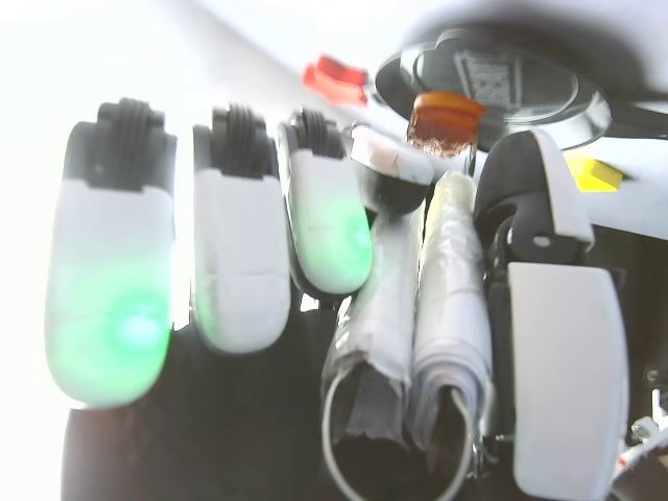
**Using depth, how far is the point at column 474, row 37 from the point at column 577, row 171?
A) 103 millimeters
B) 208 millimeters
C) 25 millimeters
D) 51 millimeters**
B) 208 millimeters

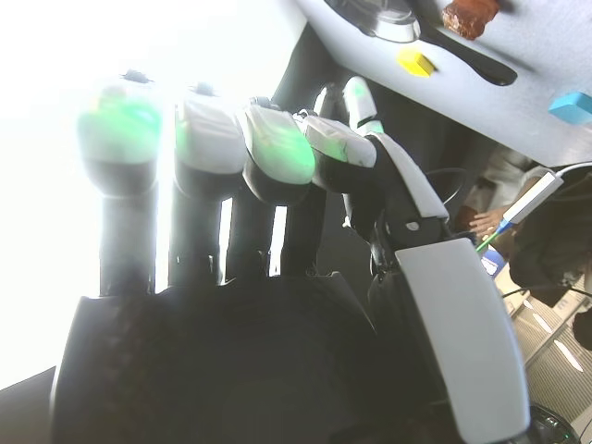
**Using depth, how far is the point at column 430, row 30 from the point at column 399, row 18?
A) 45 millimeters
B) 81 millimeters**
A) 45 millimeters

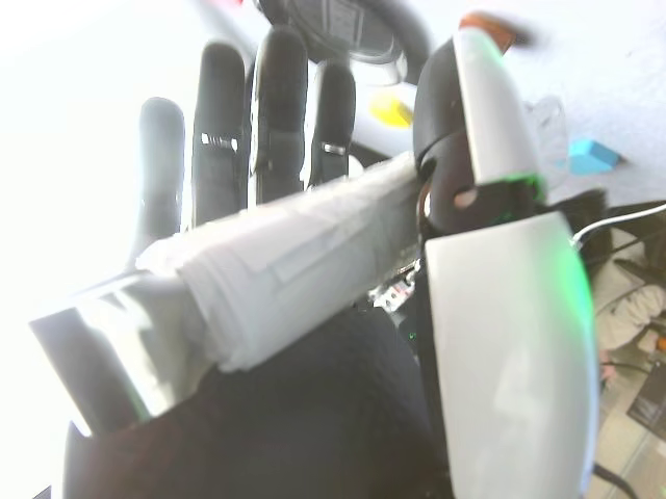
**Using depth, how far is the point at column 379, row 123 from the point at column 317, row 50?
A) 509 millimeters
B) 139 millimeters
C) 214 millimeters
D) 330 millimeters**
C) 214 millimeters

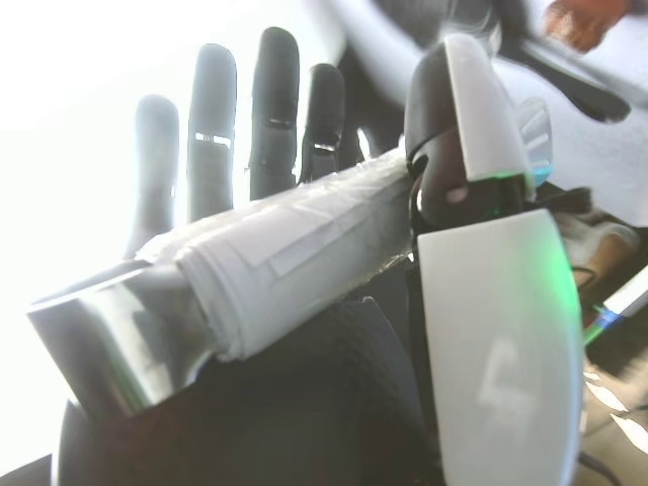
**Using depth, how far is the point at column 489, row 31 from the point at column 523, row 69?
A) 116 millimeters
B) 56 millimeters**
B) 56 millimeters

